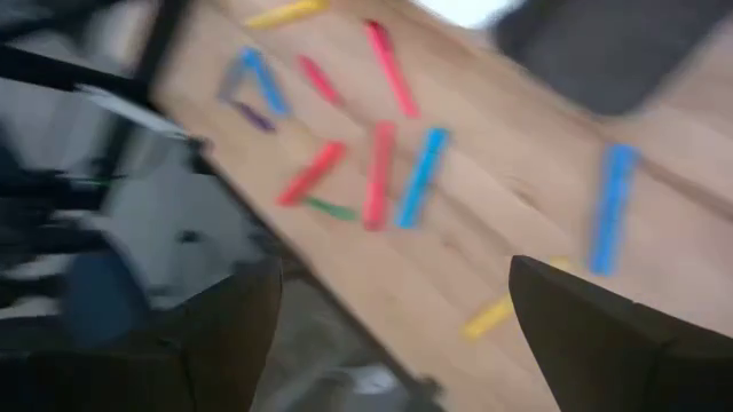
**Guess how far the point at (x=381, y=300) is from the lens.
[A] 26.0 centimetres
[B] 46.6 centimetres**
B

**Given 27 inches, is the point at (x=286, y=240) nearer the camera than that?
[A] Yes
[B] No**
A

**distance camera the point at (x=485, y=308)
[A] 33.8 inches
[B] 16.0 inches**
B

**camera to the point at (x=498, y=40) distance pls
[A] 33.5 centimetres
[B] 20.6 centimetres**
A

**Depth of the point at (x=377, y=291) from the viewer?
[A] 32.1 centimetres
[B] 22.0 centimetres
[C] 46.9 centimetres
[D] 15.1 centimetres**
C

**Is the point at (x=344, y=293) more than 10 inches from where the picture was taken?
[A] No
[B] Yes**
B

